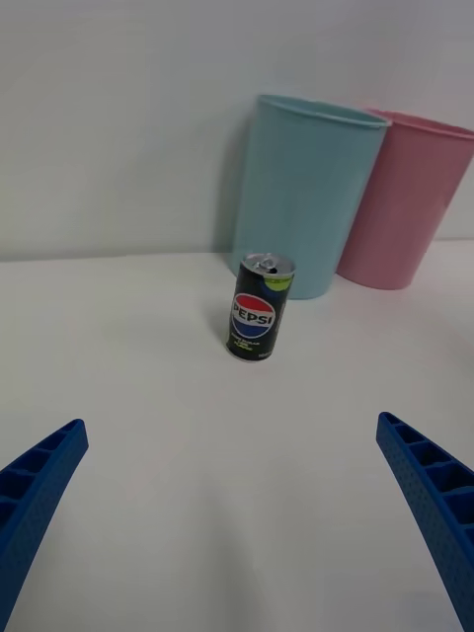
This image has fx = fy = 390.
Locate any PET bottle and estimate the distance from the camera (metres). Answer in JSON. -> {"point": null, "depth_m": null}
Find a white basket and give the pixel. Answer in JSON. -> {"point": null}
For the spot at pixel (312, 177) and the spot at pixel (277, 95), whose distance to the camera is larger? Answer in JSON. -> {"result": "spot at pixel (277, 95)"}
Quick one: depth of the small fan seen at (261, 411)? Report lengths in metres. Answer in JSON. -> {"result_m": null}
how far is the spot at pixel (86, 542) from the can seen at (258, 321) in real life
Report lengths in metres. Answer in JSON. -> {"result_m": 0.220}
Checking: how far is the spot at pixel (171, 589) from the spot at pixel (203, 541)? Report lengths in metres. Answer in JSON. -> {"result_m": 0.032}
